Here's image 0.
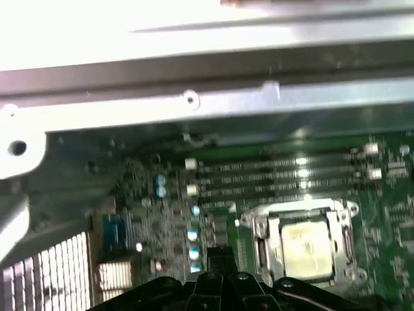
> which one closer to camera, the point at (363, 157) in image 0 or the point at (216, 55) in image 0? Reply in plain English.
Of the two, the point at (363, 157) in image 0 and the point at (216, 55) in image 0, the one nearest the camera is the point at (216, 55) in image 0.
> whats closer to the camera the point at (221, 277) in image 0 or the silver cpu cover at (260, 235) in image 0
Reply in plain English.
Of the point at (221, 277) in image 0 and the silver cpu cover at (260, 235) in image 0, nearest the camera position is the point at (221, 277) in image 0.
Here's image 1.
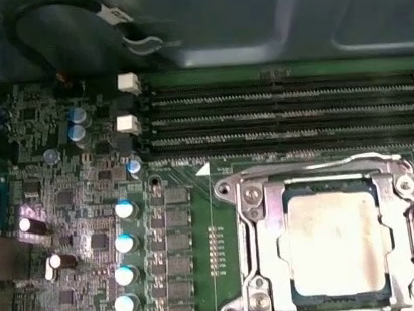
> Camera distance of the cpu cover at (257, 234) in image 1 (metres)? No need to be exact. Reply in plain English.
Measured from the camera, the cpu cover at (257, 234) in image 1 is 0.17 m away.
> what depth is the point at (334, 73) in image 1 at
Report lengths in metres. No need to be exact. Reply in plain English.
From the lens, the point at (334, 73) in image 1 is about 0.20 m away.
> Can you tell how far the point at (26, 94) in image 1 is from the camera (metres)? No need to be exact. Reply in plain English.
The depth of the point at (26, 94) in image 1 is 0.21 m.
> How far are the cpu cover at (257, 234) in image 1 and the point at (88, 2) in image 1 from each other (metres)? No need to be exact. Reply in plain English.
The cpu cover at (257, 234) in image 1 and the point at (88, 2) in image 1 are 0.12 m apart.
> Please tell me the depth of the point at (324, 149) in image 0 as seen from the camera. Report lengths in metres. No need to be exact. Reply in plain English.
The point at (324, 149) in image 0 sits 0.22 m from the camera.
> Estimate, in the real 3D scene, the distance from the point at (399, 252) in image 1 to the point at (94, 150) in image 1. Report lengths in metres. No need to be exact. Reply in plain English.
In the real scene, the point at (399, 252) in image 1 and the point at (94, 150) in image 1 are separated by 0.15 m, point to point.
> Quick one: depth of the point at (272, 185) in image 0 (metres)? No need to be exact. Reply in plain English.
The estimated depth of the point at (272, 185) in image 0 from the camera is 0.22 m.
